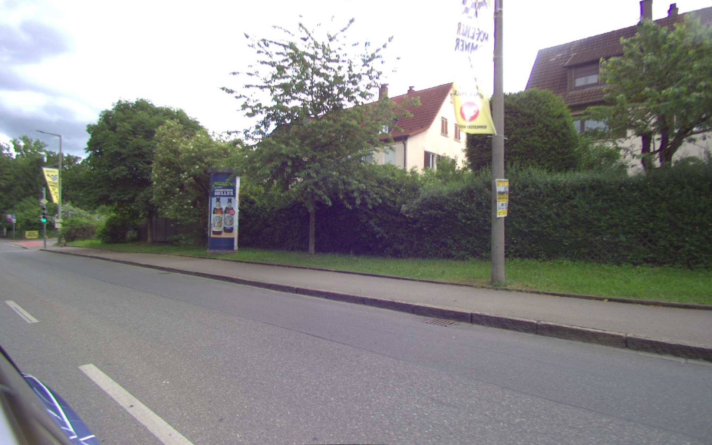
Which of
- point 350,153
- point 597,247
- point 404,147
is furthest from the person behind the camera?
point 404,147

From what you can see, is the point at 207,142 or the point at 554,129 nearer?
the point at 554,129

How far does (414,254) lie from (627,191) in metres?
6.82

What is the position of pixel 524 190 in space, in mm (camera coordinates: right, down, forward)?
(5325, -911, 11312)

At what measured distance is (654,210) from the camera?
935 centimetres

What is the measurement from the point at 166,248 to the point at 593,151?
2462 cm

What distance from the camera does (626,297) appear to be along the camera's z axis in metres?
6.96

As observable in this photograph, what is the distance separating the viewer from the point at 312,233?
14.5 m

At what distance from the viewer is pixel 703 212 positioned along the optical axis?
8.72 metres

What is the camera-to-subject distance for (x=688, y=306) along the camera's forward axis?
6.27 metres

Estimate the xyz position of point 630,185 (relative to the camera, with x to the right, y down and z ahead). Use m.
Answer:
(7.27, -0.91, 9.60)

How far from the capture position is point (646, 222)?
947 cm

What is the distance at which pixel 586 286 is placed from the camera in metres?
7.62

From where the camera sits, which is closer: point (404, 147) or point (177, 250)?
point (177, 250)

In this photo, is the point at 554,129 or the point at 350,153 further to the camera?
the point at 350,153

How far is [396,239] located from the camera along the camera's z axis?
14.5 m

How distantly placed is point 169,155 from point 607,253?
740 inches

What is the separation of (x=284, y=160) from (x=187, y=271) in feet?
17.0

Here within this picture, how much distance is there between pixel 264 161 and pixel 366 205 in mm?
4481

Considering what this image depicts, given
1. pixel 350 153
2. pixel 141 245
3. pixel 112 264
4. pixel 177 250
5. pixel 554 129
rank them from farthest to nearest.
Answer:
pixel 141 245, pixel 177 250, pixel 112 264, pixel 350 153, pixel 554 129

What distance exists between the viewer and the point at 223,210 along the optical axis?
56.7 feet

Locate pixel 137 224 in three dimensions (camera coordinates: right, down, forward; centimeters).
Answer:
(-1764, 31, 3063)

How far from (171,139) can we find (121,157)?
23.5 feet
